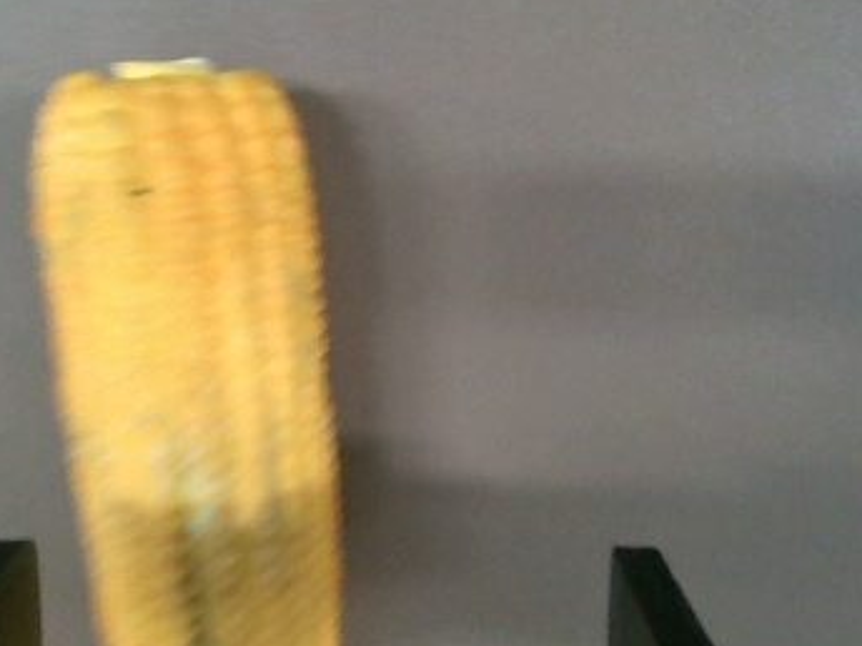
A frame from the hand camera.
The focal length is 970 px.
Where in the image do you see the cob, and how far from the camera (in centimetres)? <196, 476>, 15.4 centimetres
